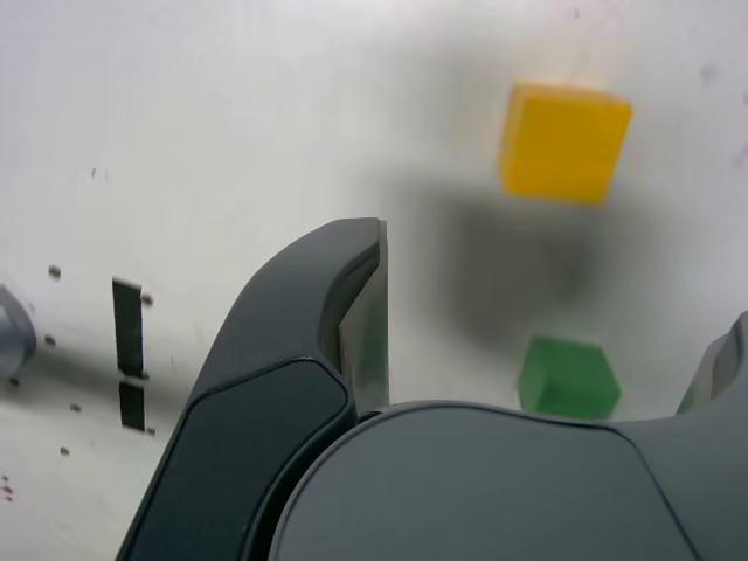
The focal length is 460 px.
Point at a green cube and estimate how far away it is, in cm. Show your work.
Pixel: (567, 379)
Edges: (523, 372), (619, 385)
Apparent size = √((619 − 523)² + (385 − 372)²) = 97 px
Actual size ≈ 5.3 cm
Distance = focal length × actual size / apparent size = 460 × 5.3 / 97 = 25.1 cm
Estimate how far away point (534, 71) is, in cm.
20.1
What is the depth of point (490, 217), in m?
0.24
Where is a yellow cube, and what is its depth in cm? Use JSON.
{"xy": [565, 133], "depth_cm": 17.4}
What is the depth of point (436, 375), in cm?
30.1
